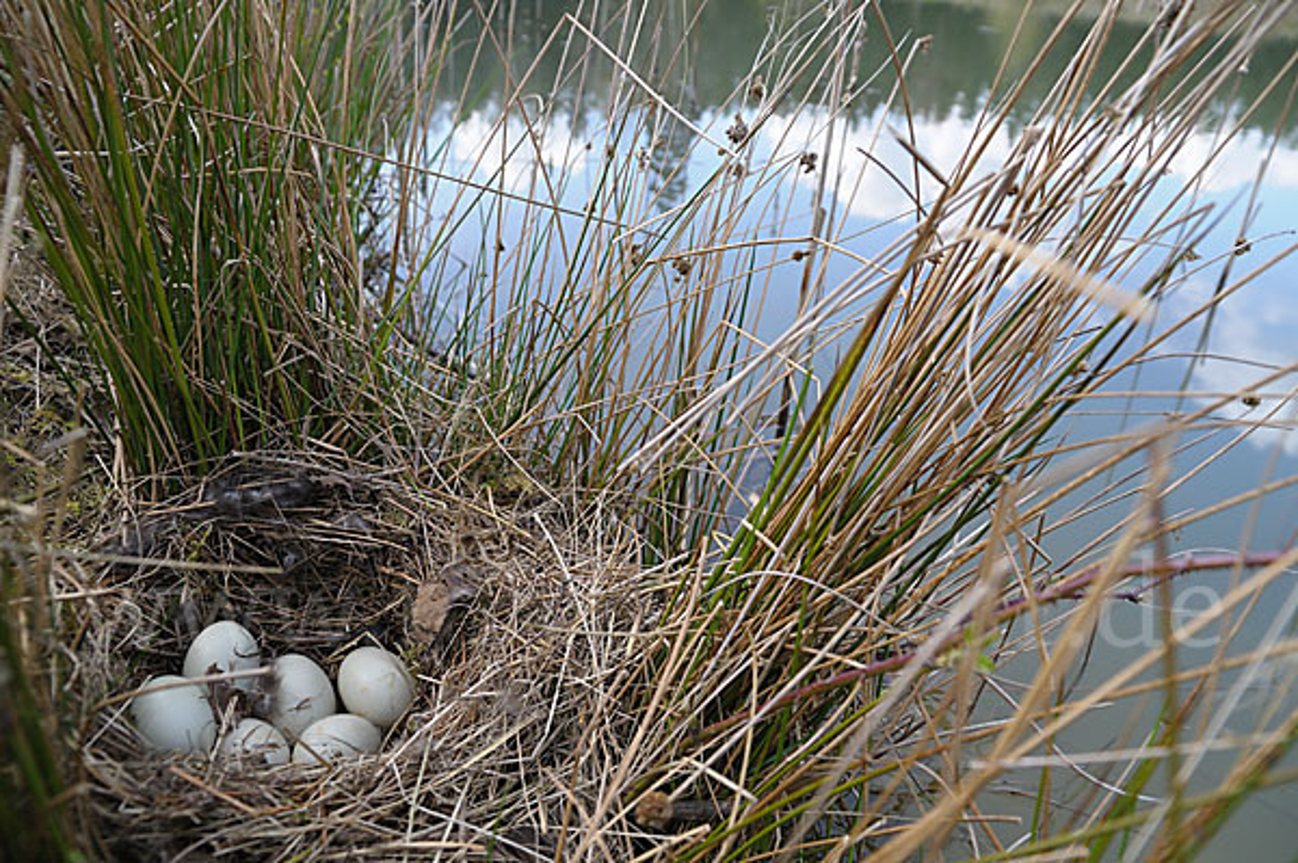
[INFO] the white egg at 336,740 depth estimate (inches): 33.3
[INFO] the white egg at 336,740 tip-to-tip length (inches): 2.1
